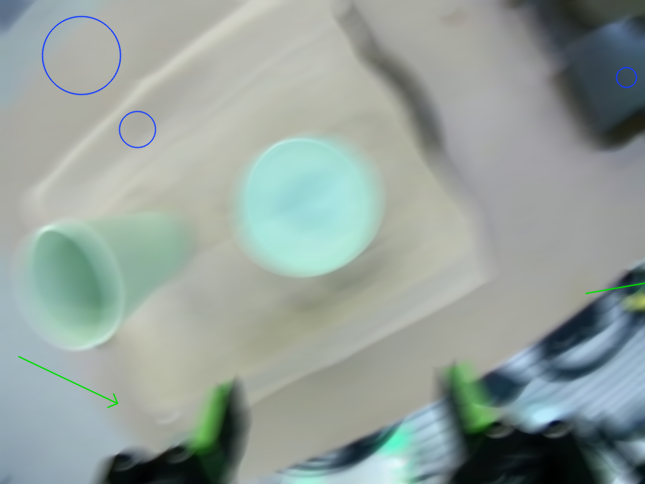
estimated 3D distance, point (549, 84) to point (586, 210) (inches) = 5.8
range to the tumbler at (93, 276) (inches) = 11.5
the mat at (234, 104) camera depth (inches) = 13.2
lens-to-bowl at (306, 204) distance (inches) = 13.3
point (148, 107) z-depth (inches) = 13.0
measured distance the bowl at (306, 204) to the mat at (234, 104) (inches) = 4.7
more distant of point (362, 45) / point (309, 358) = point (309, 358)
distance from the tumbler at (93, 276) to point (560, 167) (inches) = 18.7
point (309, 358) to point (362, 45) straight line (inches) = 12.5
